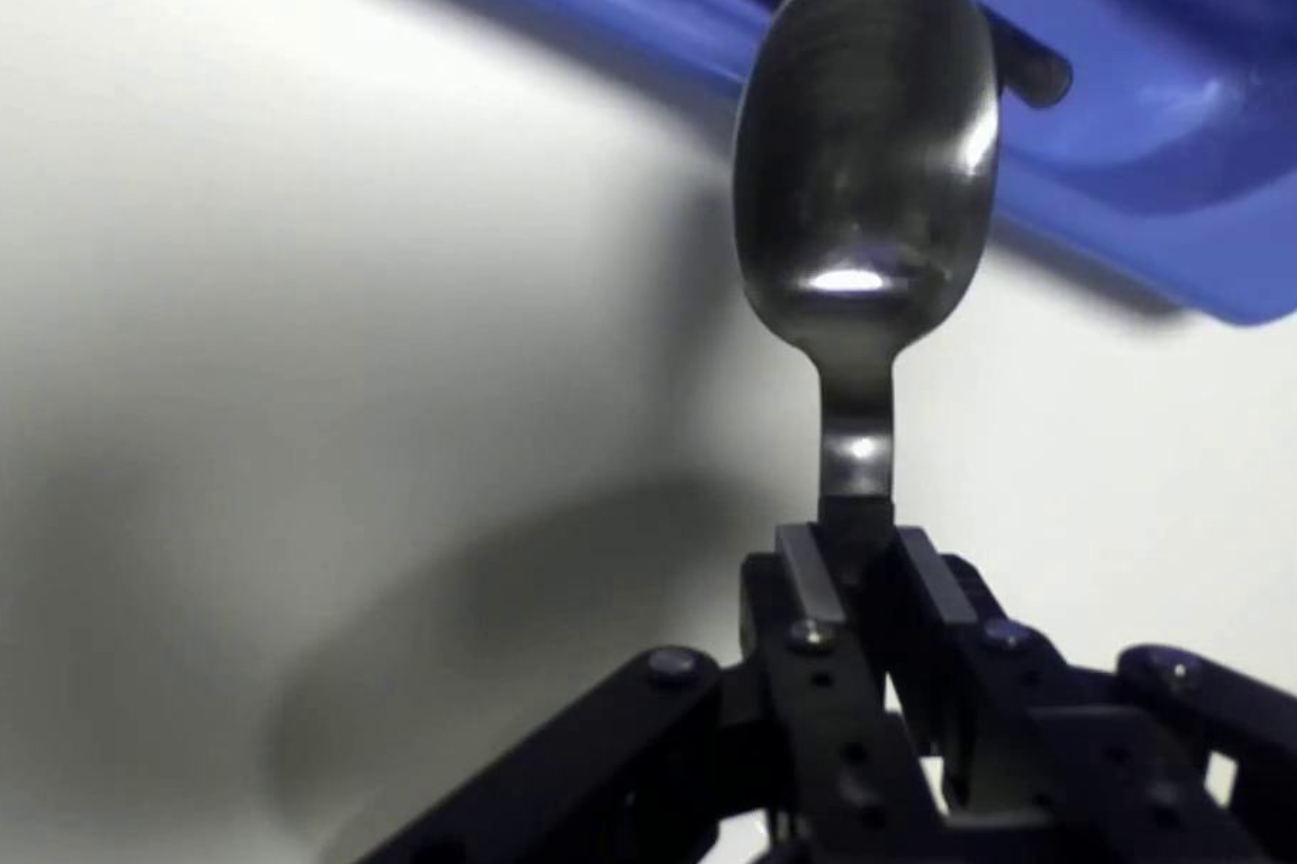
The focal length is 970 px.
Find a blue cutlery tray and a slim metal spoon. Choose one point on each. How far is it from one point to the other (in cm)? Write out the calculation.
Blue cutlery tray: at (1219, 150), depth ≈ 25.0 cm
Slim metal spoon: at (867, 115), depth ≈ 15.2 cm
Difference across the image ≈ 11.5 cm
Depth difference = 25.0 - 15.2 = 9.8 cm
Straight-line distance = sqrt(difference across the image^2 + depth difference^2) = sqrt(11.5^2 + 9.8^2) = 15.1 cm
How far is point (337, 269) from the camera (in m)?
0.241
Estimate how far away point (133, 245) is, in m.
0.229
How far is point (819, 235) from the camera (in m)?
0.156
